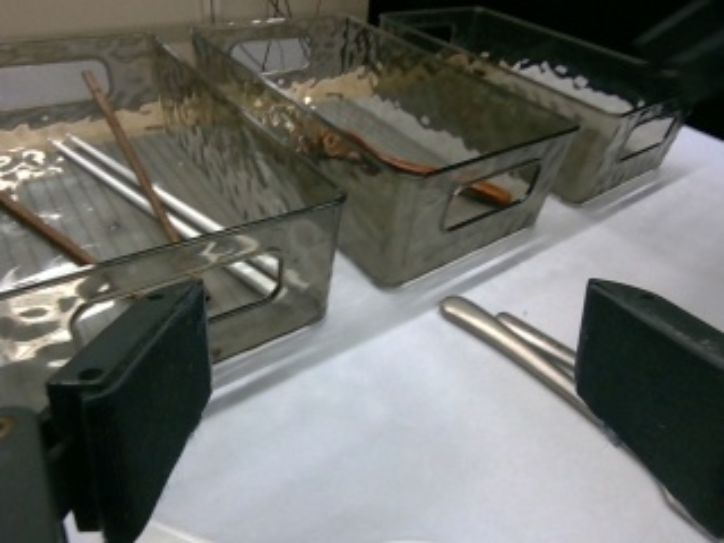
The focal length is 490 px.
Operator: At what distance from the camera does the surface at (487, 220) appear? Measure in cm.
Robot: Around 30.8 centimetres.
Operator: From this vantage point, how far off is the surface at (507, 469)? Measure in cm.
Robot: Around 21.1 centimetres.
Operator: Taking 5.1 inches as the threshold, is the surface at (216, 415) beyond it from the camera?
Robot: Yes.
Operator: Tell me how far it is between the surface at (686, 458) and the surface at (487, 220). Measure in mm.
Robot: Around 244 millimetres.
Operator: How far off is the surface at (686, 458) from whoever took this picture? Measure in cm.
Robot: Around 7.4 centimetres.
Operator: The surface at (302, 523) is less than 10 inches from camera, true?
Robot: Yes.
